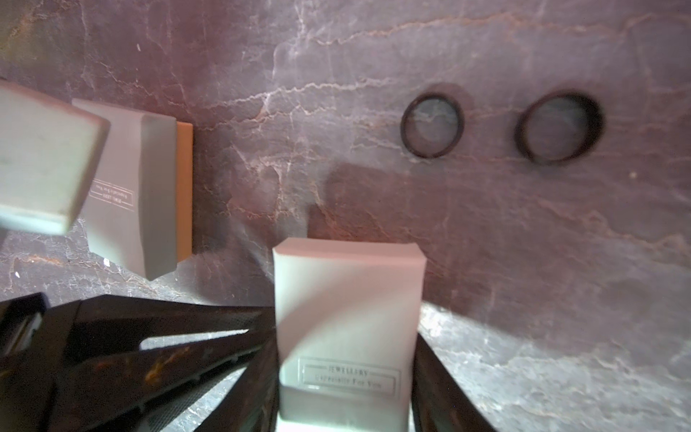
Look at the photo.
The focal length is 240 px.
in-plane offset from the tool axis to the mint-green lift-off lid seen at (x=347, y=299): Right: 0.2 cm, up: 2.8 cm
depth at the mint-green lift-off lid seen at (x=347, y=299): 8.0 cm
